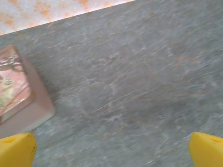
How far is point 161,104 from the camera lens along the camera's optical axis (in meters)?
0.277

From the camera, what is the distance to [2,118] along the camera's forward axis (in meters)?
0.244

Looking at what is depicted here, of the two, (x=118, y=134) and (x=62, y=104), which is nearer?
(x=118, y=134)

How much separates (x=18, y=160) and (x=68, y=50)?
0.371m

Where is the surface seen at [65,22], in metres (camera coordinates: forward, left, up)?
(0.497, 0.151, 0.200)

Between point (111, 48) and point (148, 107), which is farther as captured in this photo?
point (111, 48)

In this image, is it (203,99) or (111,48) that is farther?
(111,48)

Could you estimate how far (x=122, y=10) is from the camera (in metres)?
0.462

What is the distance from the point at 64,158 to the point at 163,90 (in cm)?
21.7

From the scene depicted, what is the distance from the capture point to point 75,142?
0.276 metres

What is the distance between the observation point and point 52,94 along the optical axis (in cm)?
34.9

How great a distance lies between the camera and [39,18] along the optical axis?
53.4 cm

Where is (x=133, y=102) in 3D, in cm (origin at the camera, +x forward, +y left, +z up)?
(29.1, -4.3, -3.6)

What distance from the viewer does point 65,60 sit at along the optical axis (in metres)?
0.400

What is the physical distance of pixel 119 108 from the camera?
0.291 meters

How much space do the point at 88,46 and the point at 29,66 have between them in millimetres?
152

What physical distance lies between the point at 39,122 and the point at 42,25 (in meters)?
0.363

